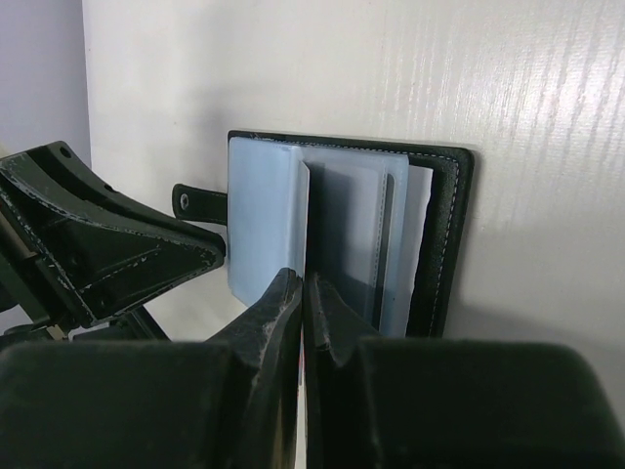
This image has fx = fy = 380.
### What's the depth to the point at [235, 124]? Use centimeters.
23.4 centimeters

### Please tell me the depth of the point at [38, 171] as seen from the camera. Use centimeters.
19.1 centimeters

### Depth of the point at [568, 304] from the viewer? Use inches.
4.4 inches

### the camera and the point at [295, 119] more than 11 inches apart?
nope

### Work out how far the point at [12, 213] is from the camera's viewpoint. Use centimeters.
18.5 centimeters

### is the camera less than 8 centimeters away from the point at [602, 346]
nope

